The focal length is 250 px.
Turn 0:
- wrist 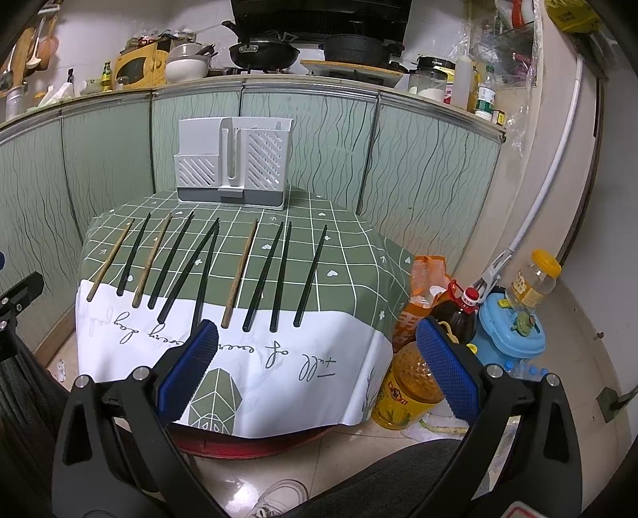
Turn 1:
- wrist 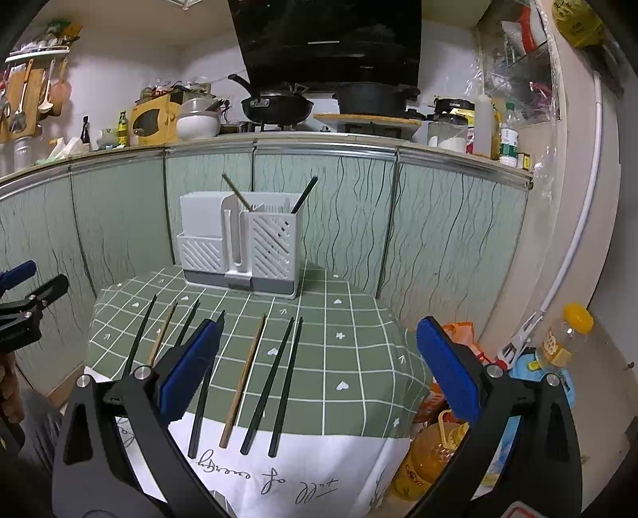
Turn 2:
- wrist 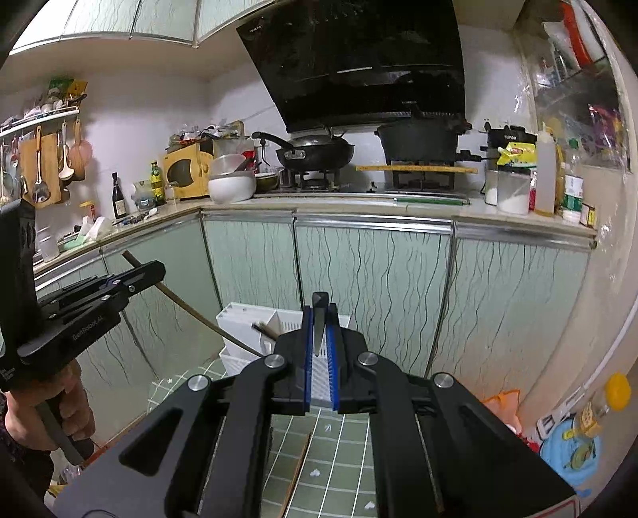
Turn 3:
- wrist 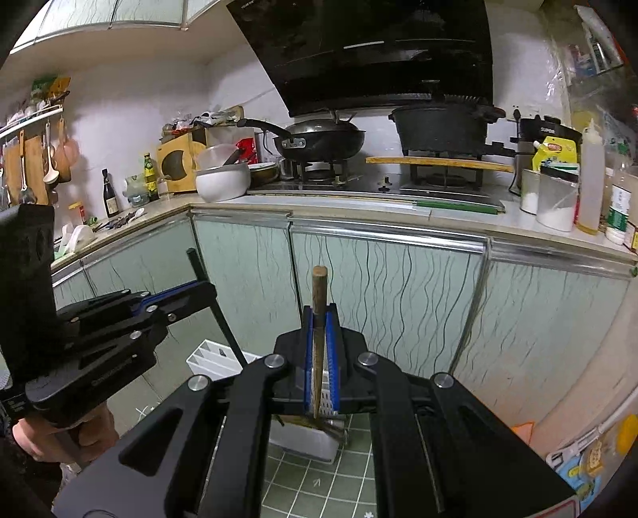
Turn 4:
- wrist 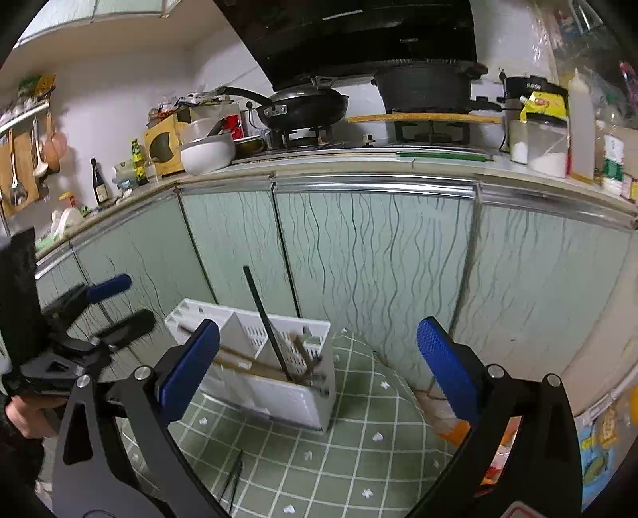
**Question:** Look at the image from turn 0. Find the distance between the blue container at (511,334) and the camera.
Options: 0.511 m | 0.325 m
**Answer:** 0.511 m

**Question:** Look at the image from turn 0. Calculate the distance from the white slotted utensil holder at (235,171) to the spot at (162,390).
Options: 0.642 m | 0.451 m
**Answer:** 0.451 m

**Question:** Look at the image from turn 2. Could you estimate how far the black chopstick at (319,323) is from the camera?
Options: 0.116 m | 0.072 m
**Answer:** 0.116 m

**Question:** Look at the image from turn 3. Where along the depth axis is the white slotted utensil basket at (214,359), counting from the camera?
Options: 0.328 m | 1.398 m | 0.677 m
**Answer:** 0.328 m

